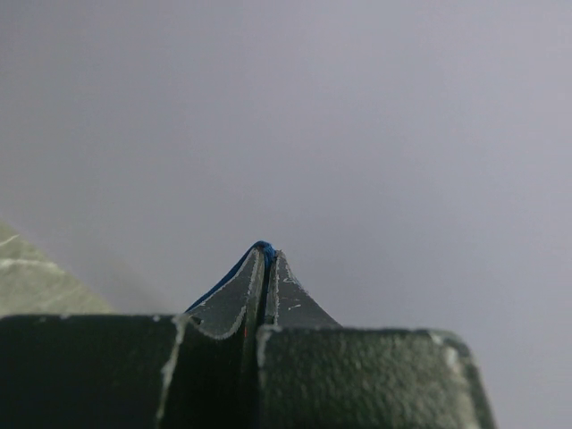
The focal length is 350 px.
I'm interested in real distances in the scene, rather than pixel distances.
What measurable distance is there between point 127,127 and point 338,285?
1.042 feet

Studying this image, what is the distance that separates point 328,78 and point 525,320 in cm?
38.7

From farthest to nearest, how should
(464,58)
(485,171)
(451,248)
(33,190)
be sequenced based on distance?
(33,190)
(451,248)
(485,171)
(464,58)

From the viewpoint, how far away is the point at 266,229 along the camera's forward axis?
1.403ft

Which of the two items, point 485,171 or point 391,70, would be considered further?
point 485,171

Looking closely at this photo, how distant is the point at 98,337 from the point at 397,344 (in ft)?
0.09

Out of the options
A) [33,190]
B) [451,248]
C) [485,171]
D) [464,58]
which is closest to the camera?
[464,58]

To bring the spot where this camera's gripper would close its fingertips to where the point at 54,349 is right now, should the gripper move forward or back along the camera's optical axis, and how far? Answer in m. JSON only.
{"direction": "back", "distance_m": 0.118}

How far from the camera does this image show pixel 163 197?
431mm

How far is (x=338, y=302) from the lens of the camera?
47.6 centimetres

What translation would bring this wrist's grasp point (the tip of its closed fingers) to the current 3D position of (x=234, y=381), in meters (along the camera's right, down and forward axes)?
(-0.002, 0.009, -0.094)

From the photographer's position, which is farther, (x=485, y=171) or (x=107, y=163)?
(x=107, y=163)

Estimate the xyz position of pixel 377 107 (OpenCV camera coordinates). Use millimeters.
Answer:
(86, -101, 322)

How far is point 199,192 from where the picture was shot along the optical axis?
1.365 feet

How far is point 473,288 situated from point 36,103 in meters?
0.55

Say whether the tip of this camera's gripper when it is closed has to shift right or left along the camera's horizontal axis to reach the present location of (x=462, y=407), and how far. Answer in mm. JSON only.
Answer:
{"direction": "right", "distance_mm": 21}

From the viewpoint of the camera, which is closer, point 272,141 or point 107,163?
point 272,141

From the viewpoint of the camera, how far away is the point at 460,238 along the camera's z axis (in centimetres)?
38.4

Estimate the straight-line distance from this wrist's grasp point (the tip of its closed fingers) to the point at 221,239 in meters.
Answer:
0.31

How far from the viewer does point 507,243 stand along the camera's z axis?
1.240 ft

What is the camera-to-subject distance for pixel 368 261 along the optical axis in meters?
0.43

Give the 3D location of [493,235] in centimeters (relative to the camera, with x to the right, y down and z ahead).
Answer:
(22.6, 2.0, 37.5)

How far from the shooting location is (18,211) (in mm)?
495

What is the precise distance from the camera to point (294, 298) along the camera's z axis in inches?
3.62

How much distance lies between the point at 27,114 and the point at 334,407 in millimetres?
498

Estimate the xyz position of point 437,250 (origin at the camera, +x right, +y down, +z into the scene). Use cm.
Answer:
(17.5, 3.9, 39.9)

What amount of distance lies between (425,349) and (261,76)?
0.33 metres
